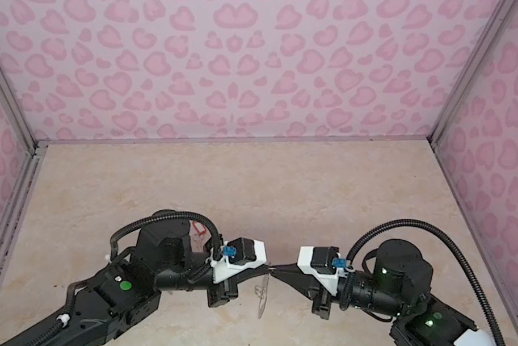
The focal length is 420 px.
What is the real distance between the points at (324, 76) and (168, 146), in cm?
46.6
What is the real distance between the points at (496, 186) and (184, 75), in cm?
81.4
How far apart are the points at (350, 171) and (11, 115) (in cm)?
94.0
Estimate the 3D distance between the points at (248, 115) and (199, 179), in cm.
23.0
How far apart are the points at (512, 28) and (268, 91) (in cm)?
56.4
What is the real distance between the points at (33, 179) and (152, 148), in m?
0.339
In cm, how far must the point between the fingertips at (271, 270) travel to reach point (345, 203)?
46.4
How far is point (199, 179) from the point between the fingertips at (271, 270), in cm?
48.5
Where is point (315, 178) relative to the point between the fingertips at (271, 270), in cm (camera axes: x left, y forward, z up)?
-18.3, 44.5, 15.1
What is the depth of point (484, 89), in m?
1.058
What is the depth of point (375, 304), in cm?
62.2
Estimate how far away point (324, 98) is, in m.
1.150
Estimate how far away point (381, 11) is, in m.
0.966
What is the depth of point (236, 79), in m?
1.105
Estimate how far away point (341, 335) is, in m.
0.877
